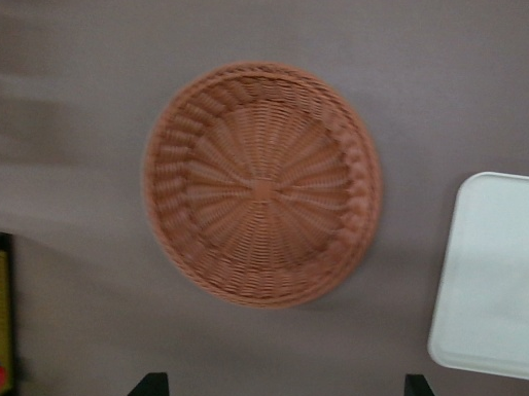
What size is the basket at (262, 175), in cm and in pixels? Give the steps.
Real size ≈ 28.8 cm
Edges: (262, 63), (262, 307)
Size in pixels = 307 − 63 = 244 px
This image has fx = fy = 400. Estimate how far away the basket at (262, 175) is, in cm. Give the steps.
Distance from the camera = focal length × real size ÷ size in pixels = 400 × 28.8 ÷ 244 = 47.2 cm
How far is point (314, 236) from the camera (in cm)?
52.4
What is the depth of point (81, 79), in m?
0.527
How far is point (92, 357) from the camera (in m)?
0.625
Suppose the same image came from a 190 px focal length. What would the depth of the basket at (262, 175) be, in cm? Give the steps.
Distance from the camera = focal length × real size ÷ size in pixels = 190 × 28.8 ÷ 244 = 22.4 cm
